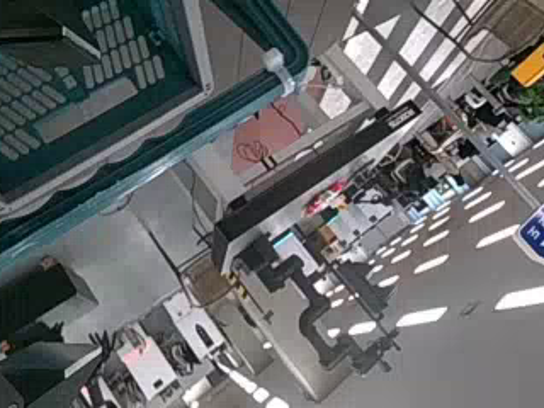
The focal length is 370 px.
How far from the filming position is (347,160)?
1685 millimetres

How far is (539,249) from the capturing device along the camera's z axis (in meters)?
1.690

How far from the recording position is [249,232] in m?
1.438

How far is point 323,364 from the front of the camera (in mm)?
1663

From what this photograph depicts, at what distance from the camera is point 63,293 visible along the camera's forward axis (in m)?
2.266

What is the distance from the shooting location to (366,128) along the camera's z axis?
1783 mm

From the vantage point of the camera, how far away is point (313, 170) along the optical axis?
1626 mm

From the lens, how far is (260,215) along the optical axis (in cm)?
144.9
